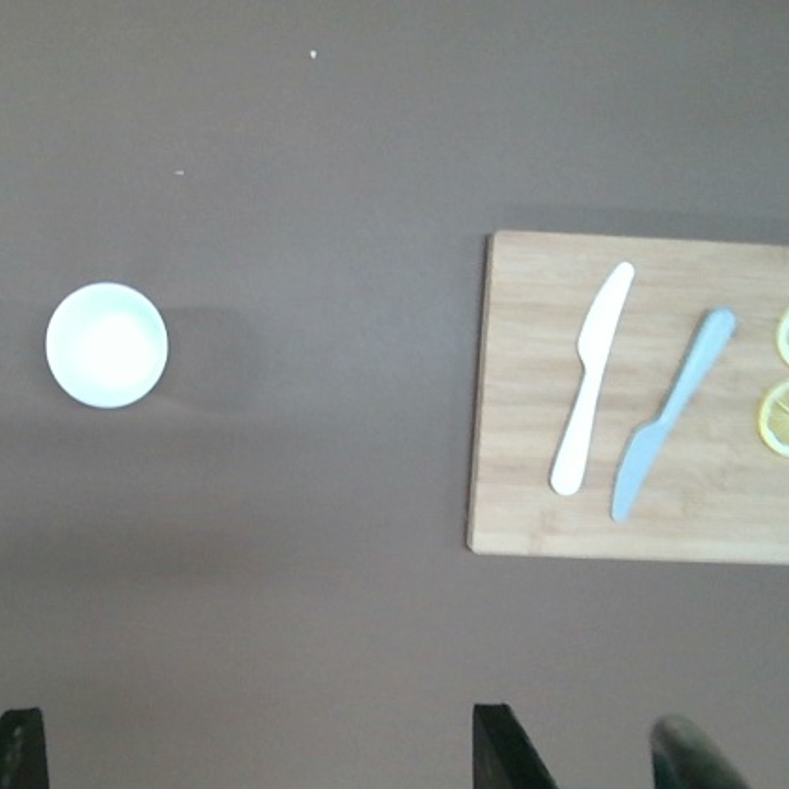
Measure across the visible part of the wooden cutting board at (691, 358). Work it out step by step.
Actual size ≈ 23.7 cm
Opposite edges: (681, 558), (697, 242)
Apparent size = sqrt((697 - 681)^2 + (558 - 242)^2) = 316 px
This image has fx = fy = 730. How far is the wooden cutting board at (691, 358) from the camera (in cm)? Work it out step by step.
Depth = focal length * actual size / apparent size = 730 * 23.7 / 316 = 54.8 cm
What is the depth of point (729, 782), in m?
0.104
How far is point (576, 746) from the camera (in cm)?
58.3
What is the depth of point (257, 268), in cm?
53.2
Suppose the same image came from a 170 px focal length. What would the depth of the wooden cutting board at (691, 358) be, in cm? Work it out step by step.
Depth = focal length * actual size / apparent size = 170 * 23.7 / 316 = 12.8 cm
